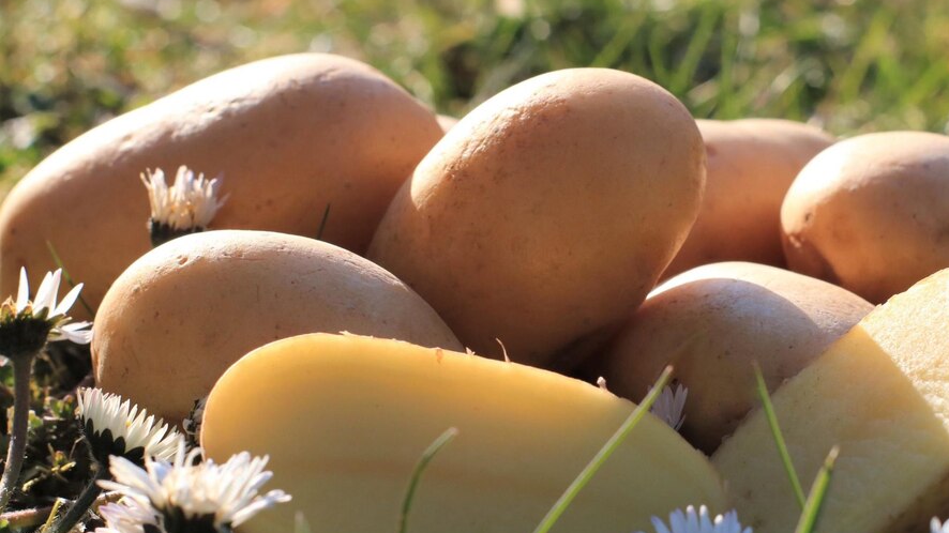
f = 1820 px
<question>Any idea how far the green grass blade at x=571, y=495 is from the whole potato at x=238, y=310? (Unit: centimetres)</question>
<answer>8 centimetres</answer>
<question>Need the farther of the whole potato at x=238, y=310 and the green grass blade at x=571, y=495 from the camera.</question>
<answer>The whole potato</answer>
